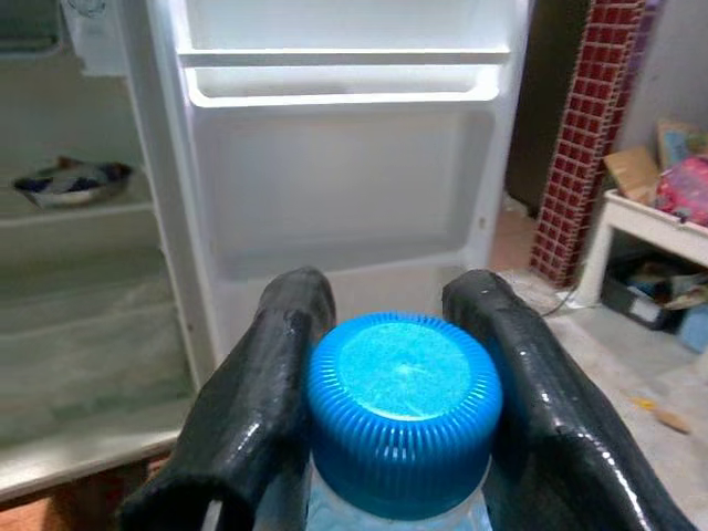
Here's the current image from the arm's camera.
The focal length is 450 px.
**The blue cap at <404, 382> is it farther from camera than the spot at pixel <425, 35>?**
nope

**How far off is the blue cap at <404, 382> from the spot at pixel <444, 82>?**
Just about 49.3 cm.

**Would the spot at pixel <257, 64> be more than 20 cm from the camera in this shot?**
yep

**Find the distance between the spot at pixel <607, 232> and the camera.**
Depth: 144.7 cm.

